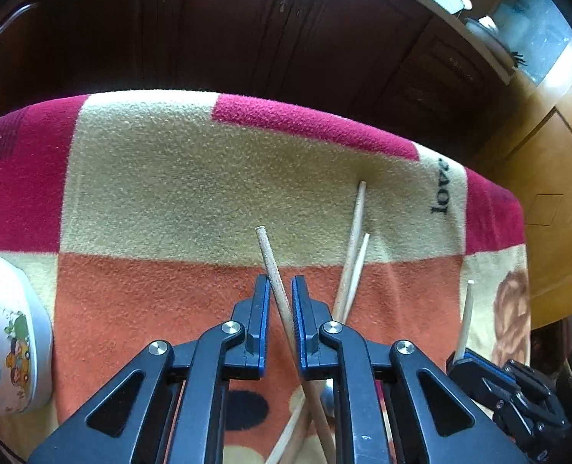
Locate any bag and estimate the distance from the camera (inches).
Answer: no bag in this image
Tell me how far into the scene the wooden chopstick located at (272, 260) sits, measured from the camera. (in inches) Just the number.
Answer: 4.7
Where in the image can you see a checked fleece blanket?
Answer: (167, 176)
